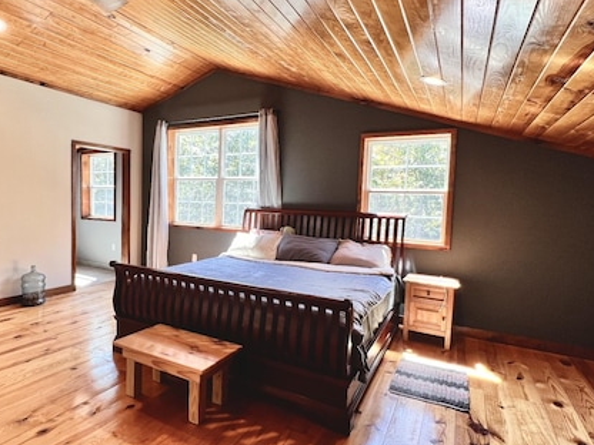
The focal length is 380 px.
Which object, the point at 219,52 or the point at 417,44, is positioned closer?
the point at 417,44

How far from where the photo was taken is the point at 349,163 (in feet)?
15.0

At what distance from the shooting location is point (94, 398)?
2.34m

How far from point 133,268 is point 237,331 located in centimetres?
106

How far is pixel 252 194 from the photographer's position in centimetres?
520

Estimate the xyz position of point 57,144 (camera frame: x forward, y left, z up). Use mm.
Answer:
(4438, 3015, 974)

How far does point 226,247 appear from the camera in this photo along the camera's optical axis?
210 inches

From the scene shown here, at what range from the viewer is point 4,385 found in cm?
237

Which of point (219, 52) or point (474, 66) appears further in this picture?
point (219, 52)

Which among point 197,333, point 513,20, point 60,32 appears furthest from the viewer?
point 60,32

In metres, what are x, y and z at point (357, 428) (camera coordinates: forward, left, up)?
(2.38, -0.34, -1.25)

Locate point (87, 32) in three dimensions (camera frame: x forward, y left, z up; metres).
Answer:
(3.56, 2.09, 1.89)

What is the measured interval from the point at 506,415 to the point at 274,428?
1.53 meters

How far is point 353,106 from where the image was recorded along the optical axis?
451cm

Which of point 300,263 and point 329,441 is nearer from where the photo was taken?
point 329,441

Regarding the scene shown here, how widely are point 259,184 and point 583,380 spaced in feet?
11.6

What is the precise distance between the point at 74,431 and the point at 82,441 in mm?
111

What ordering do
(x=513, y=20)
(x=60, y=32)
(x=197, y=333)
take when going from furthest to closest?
(x=60, y=32) > (x=197, y=333) > (x=513, y=20)

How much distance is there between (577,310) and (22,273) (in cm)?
581

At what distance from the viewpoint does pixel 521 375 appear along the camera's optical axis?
11.0 feet

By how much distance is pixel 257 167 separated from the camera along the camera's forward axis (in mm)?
4890

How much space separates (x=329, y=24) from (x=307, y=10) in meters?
0.16

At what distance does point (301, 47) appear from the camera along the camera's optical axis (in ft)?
9.45
